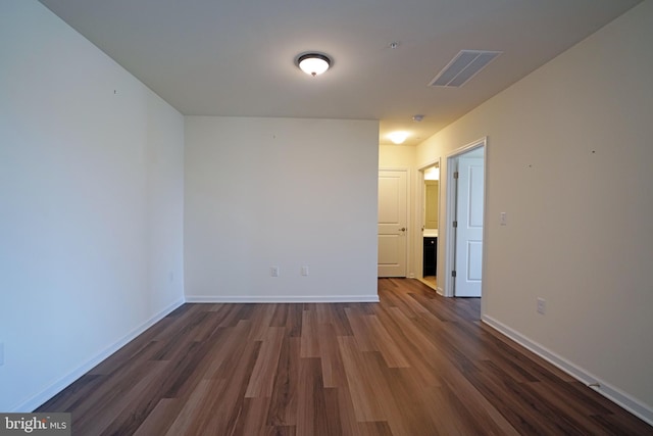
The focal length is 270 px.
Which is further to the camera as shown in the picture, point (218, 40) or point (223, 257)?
point (223, 257)

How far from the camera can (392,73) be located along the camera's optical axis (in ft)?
8.27

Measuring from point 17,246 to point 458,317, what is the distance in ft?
13.1

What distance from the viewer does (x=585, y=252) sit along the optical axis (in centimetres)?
202

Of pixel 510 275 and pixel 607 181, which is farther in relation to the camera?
pixel 510 275

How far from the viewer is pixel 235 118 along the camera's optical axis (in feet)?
12.4

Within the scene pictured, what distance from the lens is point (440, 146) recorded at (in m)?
4.25

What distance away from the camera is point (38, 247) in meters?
1.71

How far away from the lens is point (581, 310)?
2.04m

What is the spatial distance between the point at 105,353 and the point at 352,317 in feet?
7.85

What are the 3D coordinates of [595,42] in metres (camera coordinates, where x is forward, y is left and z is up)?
(1.94, -1.93, 1.26)

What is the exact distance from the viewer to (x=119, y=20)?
1.88m

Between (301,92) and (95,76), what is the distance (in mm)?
1785

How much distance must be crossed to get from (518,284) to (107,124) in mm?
4052

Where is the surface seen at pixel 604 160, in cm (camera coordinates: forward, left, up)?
(189, -194, 40)

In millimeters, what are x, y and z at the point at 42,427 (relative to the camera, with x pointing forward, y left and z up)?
(1534, 1608, -1184)

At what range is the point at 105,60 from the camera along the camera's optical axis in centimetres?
229

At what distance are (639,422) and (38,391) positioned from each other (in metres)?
3.67

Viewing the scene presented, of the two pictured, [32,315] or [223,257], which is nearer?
[32,315]

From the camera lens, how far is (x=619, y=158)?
70.8 inches

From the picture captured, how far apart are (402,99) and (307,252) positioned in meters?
2.29

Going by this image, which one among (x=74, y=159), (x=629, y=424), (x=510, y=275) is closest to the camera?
(x=629, y=424)

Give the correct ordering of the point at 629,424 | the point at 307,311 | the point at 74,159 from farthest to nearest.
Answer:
1. the point at 307,311
2. the point at 74,159
3. the point at 629,424
